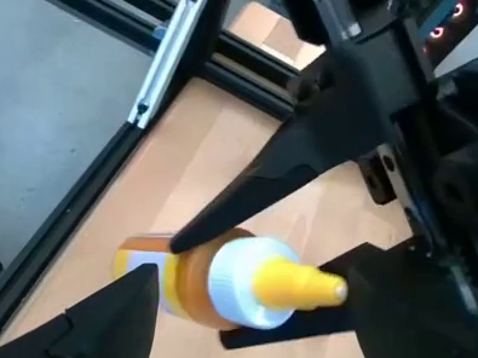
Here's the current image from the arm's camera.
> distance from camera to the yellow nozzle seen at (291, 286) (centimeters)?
11.1
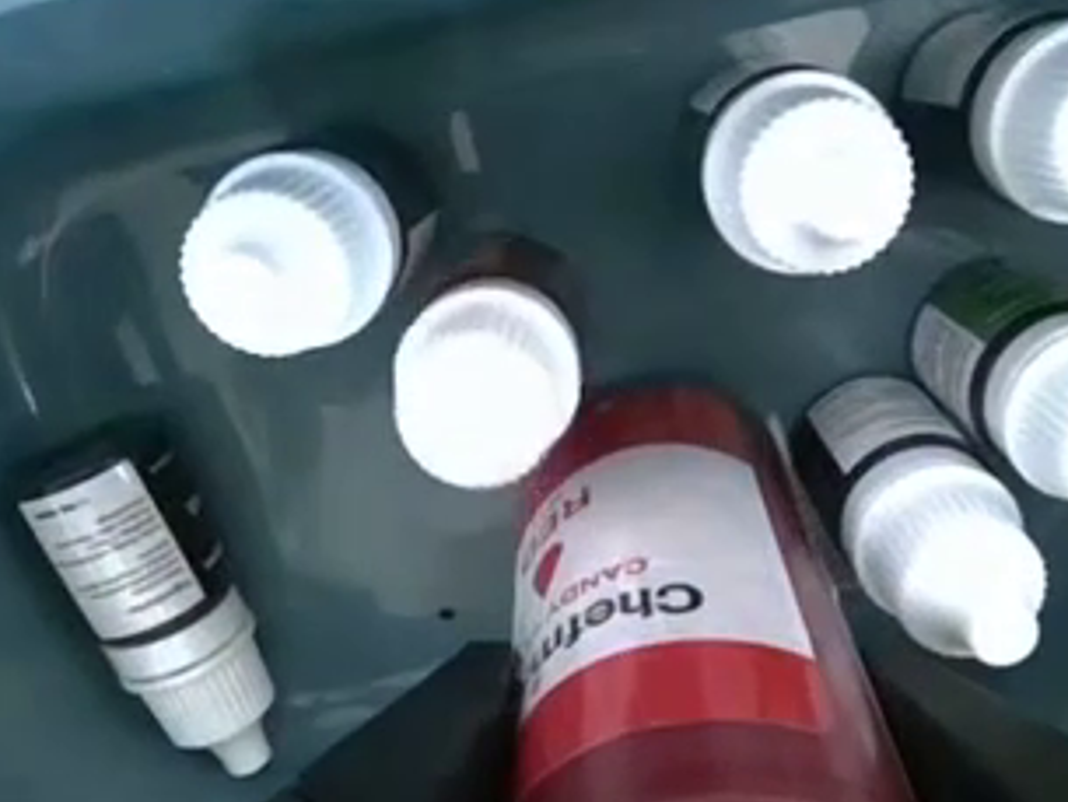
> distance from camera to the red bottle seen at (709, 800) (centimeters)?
7.3
